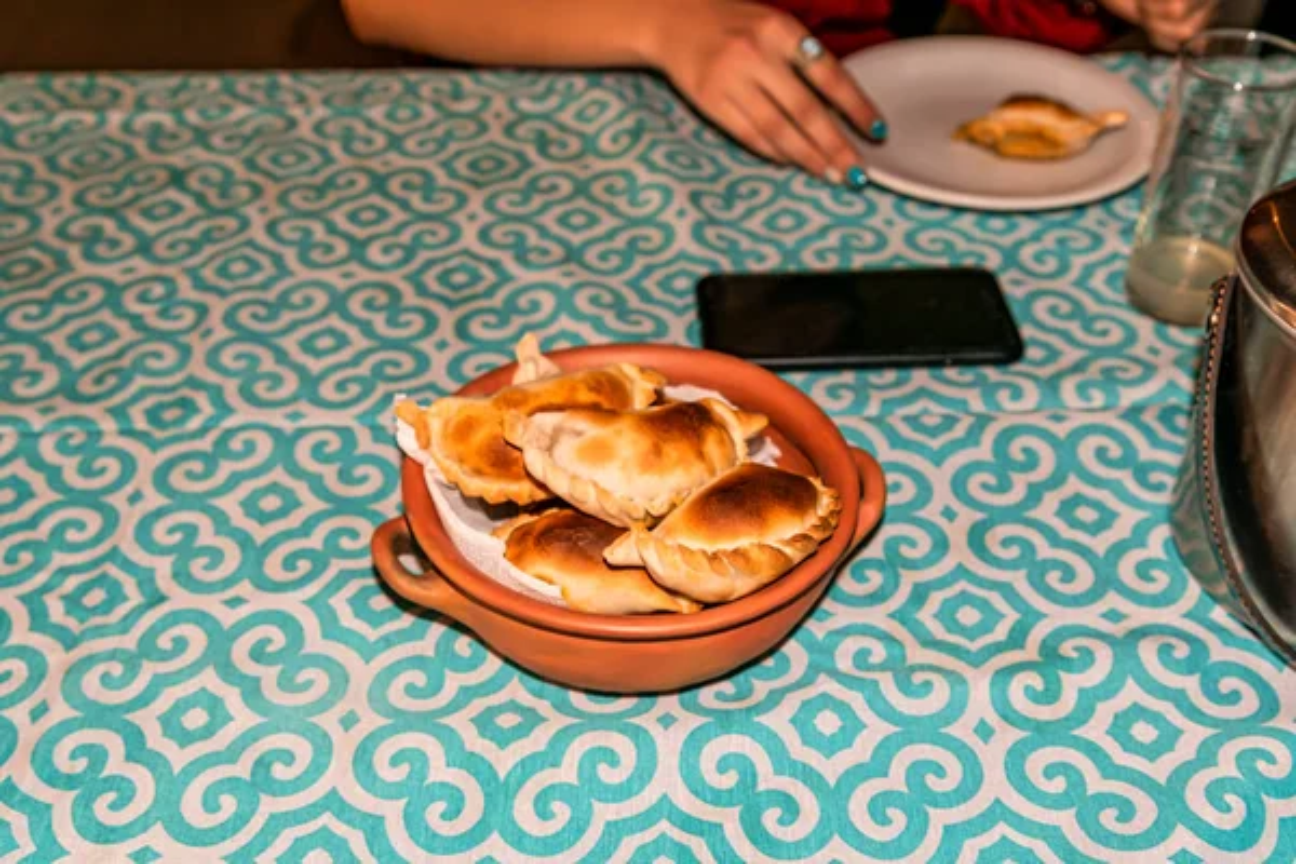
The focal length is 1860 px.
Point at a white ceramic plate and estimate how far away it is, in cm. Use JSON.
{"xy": [973, 91], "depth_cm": 124.0}
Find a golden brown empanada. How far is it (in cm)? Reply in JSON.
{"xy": [482, 426], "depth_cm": 78.5}
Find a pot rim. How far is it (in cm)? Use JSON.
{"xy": [687, 625], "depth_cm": 73.9}
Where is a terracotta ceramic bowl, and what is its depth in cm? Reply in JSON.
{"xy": [644, 636], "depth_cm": 73.9}
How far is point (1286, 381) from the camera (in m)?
0.756
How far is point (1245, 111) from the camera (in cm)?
100.3
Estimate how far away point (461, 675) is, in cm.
82.9
